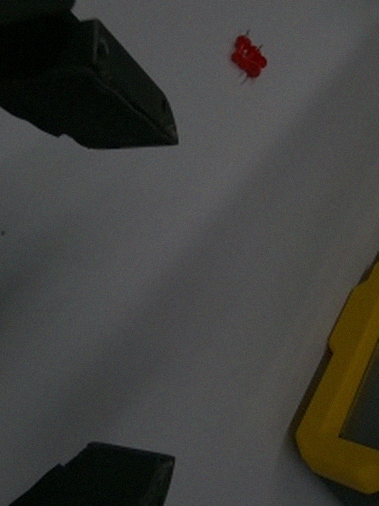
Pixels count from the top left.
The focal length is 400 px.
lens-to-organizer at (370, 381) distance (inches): 9
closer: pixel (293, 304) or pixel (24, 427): pixel (24, 427)
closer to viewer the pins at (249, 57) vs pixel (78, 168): pixel (78, 168)
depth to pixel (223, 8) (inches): 9
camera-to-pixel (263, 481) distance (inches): 9
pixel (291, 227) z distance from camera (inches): 10
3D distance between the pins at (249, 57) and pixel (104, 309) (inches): 7
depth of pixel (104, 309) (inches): 7
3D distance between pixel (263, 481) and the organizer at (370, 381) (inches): 3
